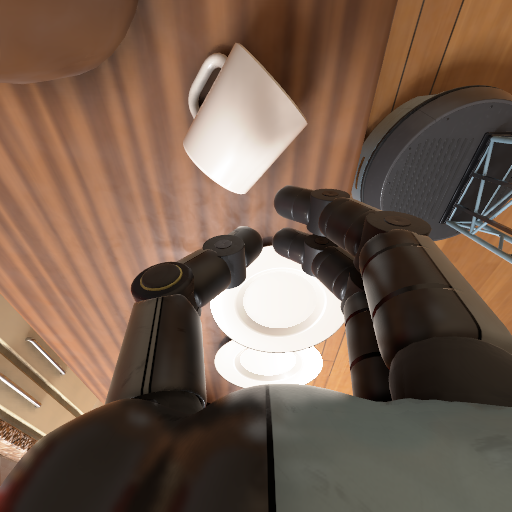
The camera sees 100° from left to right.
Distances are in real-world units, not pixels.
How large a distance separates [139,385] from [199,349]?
0.024 m

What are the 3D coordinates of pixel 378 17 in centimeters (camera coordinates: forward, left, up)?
(20.2, -11.6, 22.6)

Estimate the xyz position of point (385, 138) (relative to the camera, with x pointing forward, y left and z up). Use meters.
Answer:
(0.837, -0.509, 0.462)

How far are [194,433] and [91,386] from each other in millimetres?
868

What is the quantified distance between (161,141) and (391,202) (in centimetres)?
92.4

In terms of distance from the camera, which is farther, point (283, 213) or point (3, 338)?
point (3, 338)

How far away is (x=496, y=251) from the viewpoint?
0.709 m

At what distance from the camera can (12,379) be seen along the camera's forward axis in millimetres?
846

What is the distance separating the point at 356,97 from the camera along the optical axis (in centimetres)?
23.6

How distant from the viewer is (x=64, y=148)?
0.901 feet

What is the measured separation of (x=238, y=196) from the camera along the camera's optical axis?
0.993 feet

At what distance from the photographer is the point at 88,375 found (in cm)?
60.6

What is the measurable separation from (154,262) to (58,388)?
1209 millimetres

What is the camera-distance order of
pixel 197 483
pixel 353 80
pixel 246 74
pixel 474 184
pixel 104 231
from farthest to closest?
pixel 474 184, pixel 104 231, pixel 353 80, pixel 246 74, pixel 197 483

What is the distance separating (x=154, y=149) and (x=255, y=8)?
177mm

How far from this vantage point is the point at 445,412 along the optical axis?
0.033 metres

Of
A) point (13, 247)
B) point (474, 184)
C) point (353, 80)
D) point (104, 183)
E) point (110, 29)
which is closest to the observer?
point (110, 29)

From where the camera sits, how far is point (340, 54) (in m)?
0.217

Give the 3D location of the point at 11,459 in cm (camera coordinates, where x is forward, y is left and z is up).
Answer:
(95.0, 109.1, -90.8)

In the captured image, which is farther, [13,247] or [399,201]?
[399,201]

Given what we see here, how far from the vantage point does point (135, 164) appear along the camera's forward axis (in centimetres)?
28.3

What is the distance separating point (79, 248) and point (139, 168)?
0.193m
